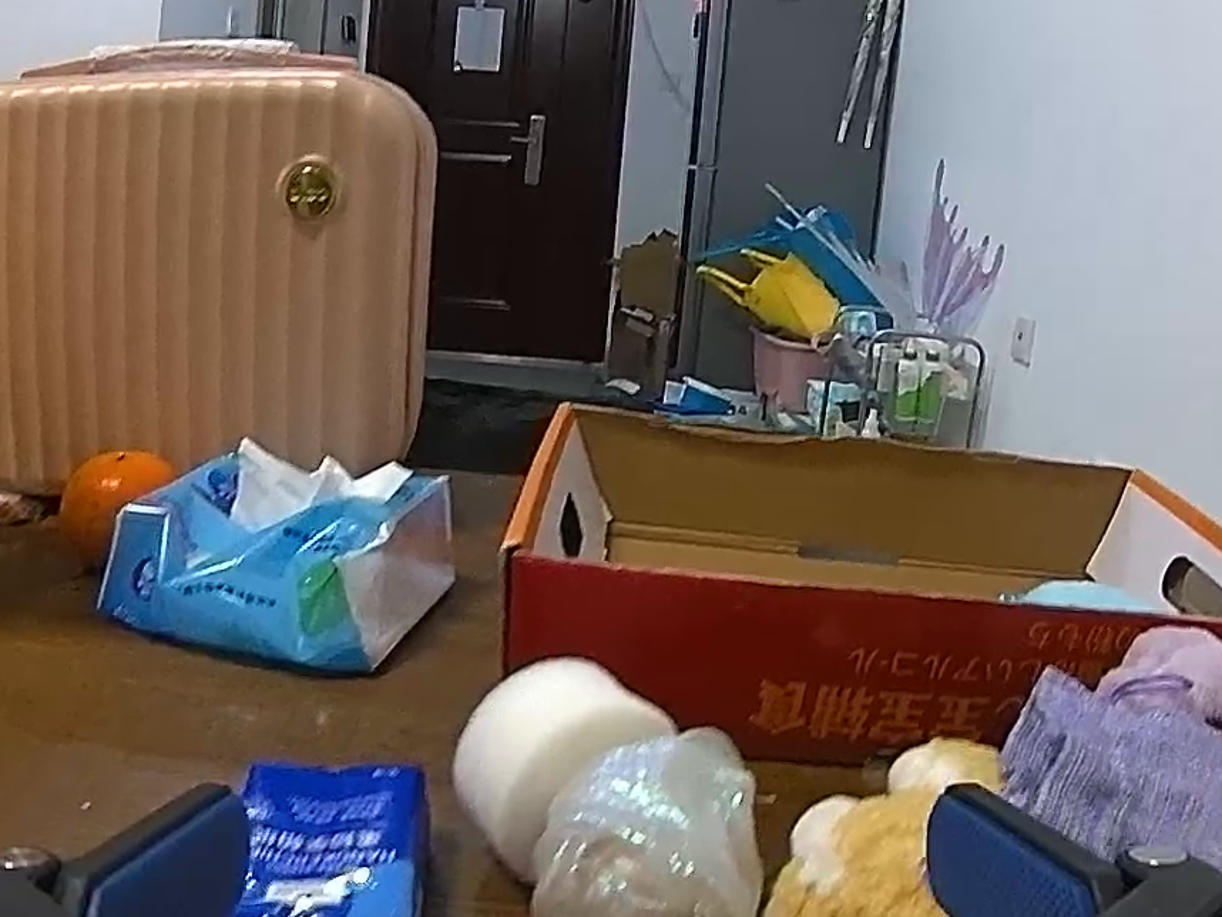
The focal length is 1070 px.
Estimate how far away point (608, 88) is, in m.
4.42
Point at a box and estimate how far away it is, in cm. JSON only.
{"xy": [798, 593], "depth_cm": 34.4}
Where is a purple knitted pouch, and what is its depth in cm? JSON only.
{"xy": [1138, 773], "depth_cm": 23.7}
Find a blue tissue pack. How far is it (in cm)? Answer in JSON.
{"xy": [331, 587], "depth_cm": 39.6}
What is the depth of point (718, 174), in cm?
293.1
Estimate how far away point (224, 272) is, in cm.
49.5
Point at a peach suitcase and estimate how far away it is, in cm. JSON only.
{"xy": [188, 259], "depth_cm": 49.2}
